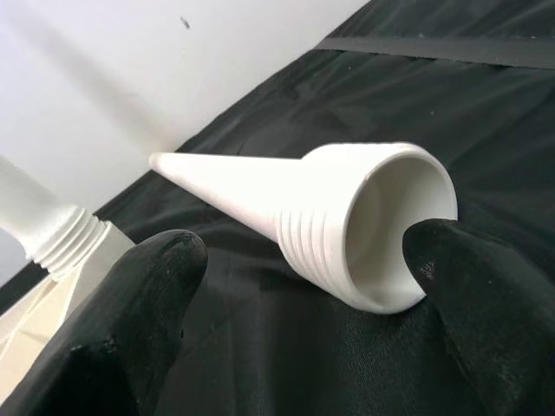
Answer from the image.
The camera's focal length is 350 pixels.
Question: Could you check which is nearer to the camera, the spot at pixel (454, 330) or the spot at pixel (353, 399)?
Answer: spot at pixel (454, 330)

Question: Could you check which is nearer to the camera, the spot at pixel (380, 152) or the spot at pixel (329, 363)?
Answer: spot at pixel (380, 152)

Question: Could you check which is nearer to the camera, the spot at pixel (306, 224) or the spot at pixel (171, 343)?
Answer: spot at pixel (171, 343)

